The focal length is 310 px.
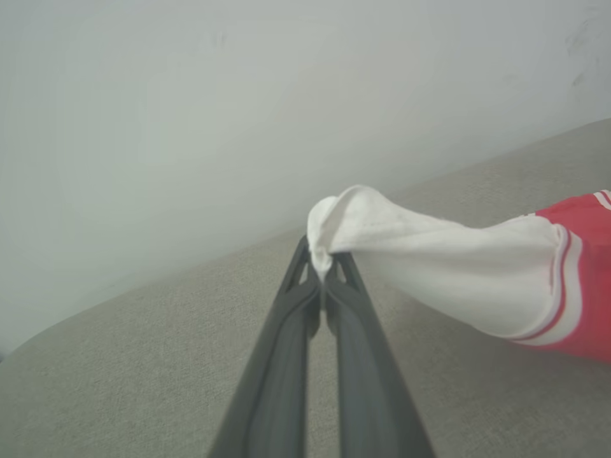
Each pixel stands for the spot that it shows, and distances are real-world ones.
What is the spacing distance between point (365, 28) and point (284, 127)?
0.21 metres

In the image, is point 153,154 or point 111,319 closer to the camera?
point 111,319

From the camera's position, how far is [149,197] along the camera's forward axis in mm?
560

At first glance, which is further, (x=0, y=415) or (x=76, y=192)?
(x=76, y=192)

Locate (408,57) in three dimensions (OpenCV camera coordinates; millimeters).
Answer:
(182, -304, 523)

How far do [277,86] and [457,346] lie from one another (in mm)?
458

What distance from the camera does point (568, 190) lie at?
1.118ft

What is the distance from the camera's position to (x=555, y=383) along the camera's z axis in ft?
0.62

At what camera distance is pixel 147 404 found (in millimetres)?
269

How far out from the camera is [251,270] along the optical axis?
1.276 feet

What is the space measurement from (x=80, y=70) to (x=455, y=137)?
2.143 feet

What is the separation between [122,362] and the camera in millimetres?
320

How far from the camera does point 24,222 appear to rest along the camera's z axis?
542 millimetres

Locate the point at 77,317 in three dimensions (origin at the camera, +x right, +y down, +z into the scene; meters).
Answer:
(-0.288, 0.112, 0.417)

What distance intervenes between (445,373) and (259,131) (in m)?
0.46

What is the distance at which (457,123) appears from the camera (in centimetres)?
60.3

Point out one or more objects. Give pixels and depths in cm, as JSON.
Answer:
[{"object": "pale wall", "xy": [186, 95], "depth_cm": 49.2}]

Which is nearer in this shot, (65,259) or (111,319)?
(111,319)
